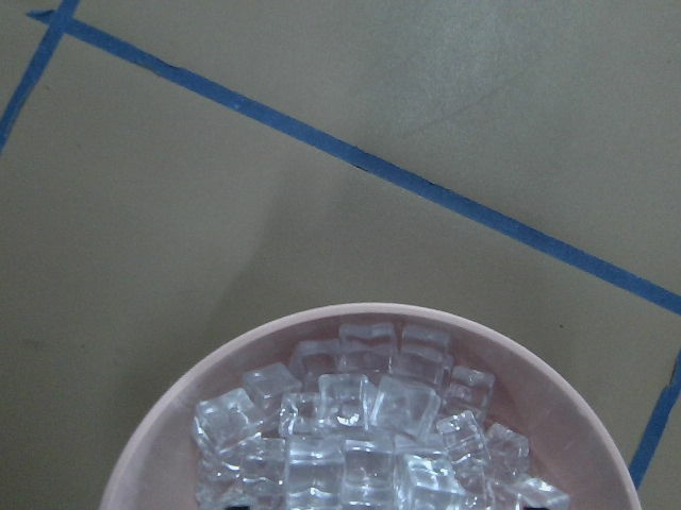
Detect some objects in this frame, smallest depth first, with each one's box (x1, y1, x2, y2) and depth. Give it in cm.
pink bowl: [100, 303, 641, 510], 20.0 cm
clear plastic cube: [284, 435, 345, 510], 21.2 cm
clear plastic cube: [370, 376, 441, 438], 21.2 cm
clear plastic cube: [342, 436, 395, 510], 21.2 cm
clear plastic cube: [396, 454, 465, 510], 21.3 cm
clear plastic cube: [401, 325, 452, 355], 21.3 cm
clear plastic cube: [318, 374, 376, 431], 21.4 cm
clear plastic cube: [391, 344, 453, 390], 21.4 cm
clear plastic cube: [394, 432, 448, 460], 21.6 cm
clear plastic cube: [338, 323, 397, 385], 21.7 cm
clear plastic cube: [279, 392, 323, 438], 21.9 cm
clear plastic cube: [193, 388, 266, 452], 22.1 cm
clear plastic cube: [240, 438, 286, 509], 22.3 cm
clear plastic cube: [436, 410, 489, 464], 22.4 cm
clear plastic cube: [454, 462, 494, 510], 22.4 cm
clear plastic cube: [441, 366, 495, 423], 22.9 cm
clear plastic cube: [288, 339, 340, 392], 22.9 cm
clear plastic cube: [242, 362, 302, 415], 23.1 cm
clear plastic cube: [485, 423, 530, 481], 23.3 cm

